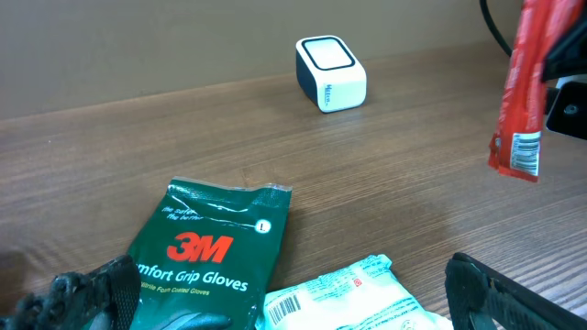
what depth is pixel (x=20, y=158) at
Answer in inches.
About 16.0 inches.

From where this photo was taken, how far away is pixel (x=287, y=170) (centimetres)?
About 37.4 centimetres.

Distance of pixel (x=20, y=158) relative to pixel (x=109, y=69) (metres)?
About 0.194 metres.

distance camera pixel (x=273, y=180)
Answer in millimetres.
About 361 millimetres.

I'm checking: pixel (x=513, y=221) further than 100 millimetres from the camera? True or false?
True.

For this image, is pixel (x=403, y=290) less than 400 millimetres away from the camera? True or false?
True.

